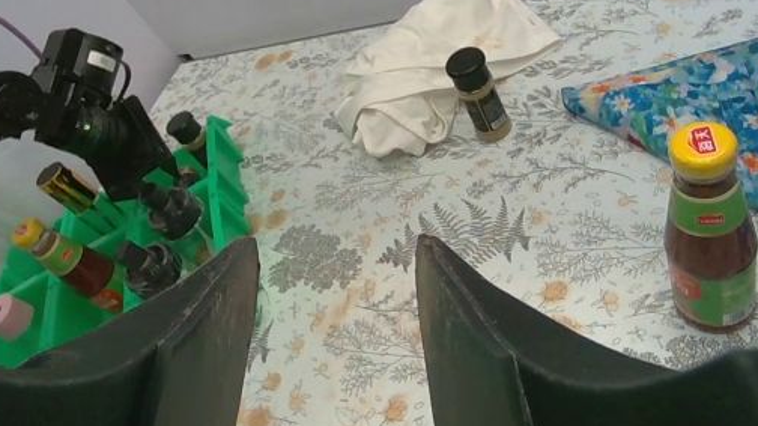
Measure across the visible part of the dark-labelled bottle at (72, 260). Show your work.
Physical size ~ 4.1 cm
Endpoints: (62, 279), (82, 245)
Size in the image = sqrt((82 - 62)**2 + (279 - 245)**2) = 39 px
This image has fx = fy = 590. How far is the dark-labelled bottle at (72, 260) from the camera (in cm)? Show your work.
Distance = focal length * physical size / size in the image = 590 * 4.1 / 39 = 62.0 cm
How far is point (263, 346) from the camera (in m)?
0.620
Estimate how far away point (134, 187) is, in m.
0.660
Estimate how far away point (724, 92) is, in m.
0.532
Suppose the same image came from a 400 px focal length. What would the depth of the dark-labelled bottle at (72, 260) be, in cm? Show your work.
Distance = focal length * physical size / size in the image = 400 * 4.1 / 39 = 42.1 cm
